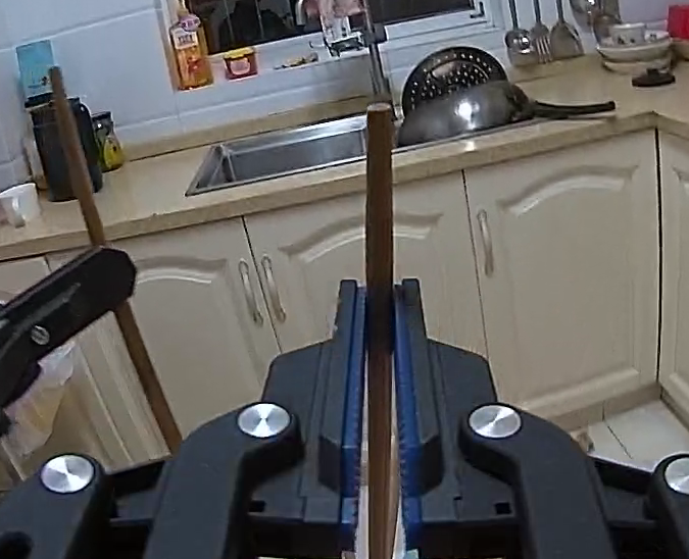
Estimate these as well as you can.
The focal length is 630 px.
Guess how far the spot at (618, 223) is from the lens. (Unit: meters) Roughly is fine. Around 1.25m
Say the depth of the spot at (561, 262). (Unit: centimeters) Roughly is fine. Around 127cm
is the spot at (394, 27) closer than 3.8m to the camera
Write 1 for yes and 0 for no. 1
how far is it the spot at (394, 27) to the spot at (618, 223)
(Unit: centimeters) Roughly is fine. Around 84cm
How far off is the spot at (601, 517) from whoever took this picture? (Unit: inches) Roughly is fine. Around 3in
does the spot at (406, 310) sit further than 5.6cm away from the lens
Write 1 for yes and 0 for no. 1
